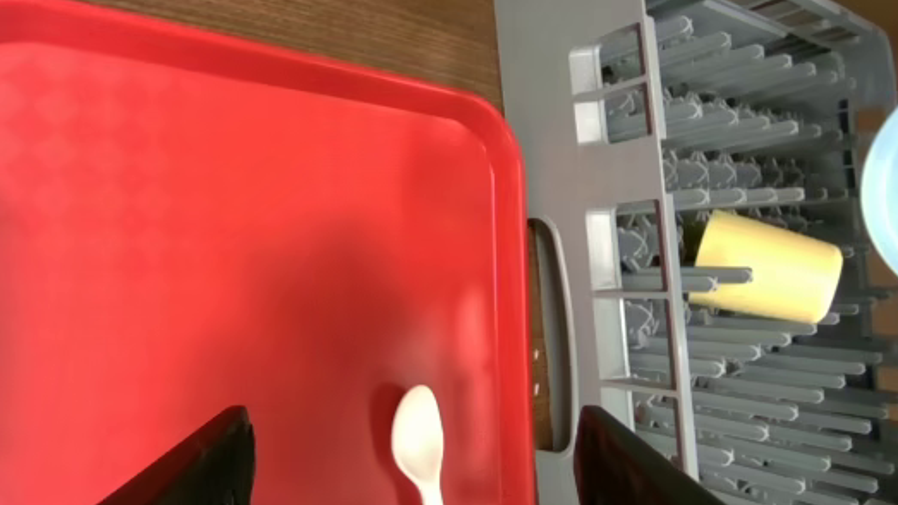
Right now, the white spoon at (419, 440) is 212 millimetres from the gripper tips.
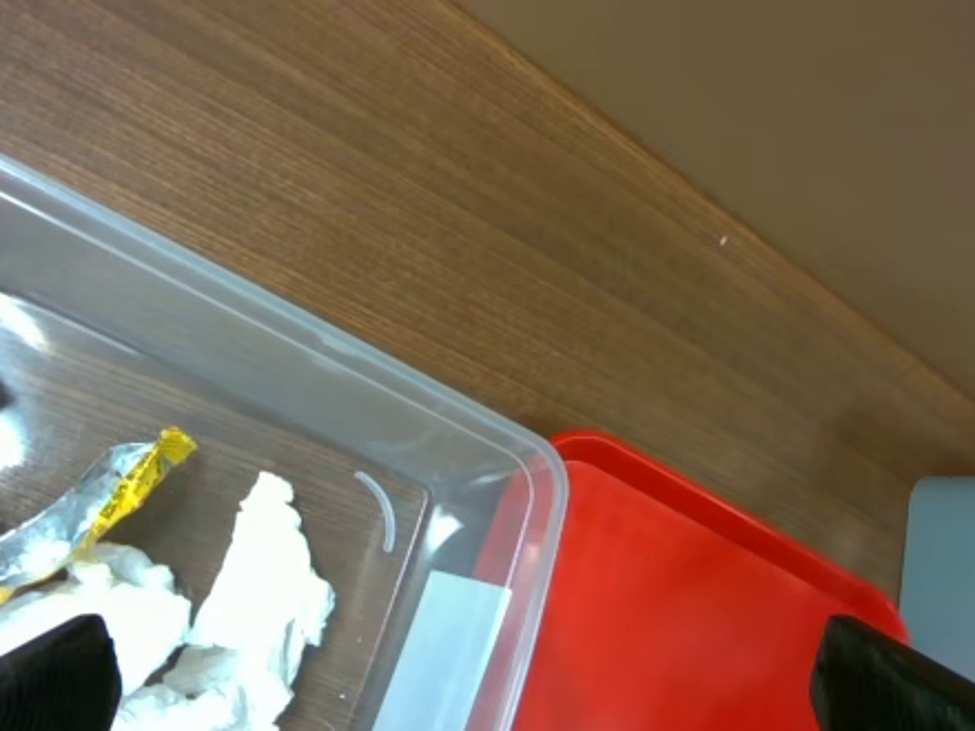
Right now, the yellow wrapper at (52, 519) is 200 millimetres from the gripper tips.
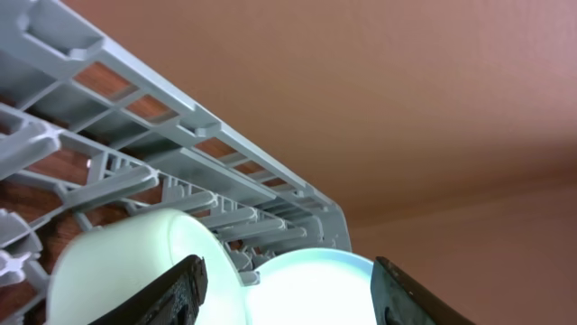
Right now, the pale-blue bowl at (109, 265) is 101 millimetres from the gripper tips.
